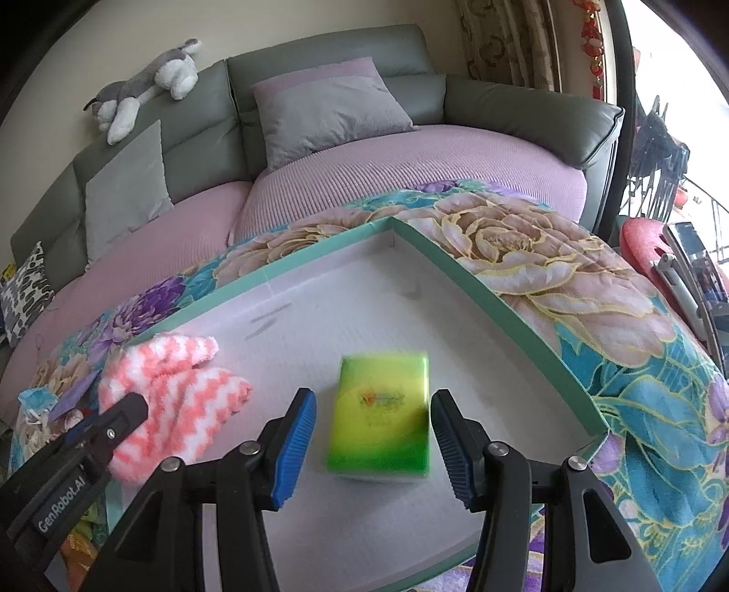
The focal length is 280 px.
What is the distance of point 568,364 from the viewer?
0.14m

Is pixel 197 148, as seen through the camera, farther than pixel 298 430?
Yes

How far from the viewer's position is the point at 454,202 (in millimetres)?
298

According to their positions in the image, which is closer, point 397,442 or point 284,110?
point 397,442

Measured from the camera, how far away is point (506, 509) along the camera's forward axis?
50 mm

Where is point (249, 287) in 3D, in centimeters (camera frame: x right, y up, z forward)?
(-10.1, 2.9, 22.0)

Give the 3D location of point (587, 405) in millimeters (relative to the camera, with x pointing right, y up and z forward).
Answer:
(108, -42, 104)

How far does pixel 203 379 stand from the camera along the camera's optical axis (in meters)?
0.15

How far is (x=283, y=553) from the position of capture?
0.10 m

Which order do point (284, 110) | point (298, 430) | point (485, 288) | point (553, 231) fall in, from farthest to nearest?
1. point (284, 110)
2. point (553, 231)
3. point (485, 288)
4. point (298, 430)

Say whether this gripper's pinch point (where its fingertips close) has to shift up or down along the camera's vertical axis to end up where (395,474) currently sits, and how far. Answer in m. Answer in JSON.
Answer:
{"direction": "down", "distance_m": 0.030}

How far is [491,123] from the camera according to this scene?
0.63 m

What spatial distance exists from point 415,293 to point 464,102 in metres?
0.93

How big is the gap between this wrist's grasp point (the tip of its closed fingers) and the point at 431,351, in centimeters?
6.0

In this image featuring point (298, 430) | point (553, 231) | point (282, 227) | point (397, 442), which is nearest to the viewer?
point (298, 430)

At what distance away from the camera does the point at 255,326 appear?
0.699 ft

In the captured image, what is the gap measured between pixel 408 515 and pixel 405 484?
0.055 ft

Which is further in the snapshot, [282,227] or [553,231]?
[282,227]

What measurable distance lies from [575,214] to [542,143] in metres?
0.20

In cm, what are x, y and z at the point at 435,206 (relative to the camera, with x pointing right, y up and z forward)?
(7.6, 13.3, 29.8)

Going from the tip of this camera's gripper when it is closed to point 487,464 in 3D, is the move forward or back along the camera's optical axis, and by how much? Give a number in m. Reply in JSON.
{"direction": "back", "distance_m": 0.059}

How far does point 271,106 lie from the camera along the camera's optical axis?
0.57m

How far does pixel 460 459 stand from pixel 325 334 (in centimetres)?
13.8

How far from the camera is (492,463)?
0.228 feet

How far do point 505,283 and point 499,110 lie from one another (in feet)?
2.57

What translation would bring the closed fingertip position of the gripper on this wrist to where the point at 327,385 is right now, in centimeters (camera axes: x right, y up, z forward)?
(-2.7, -0.3, 3.9)

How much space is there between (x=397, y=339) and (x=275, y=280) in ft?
0.38
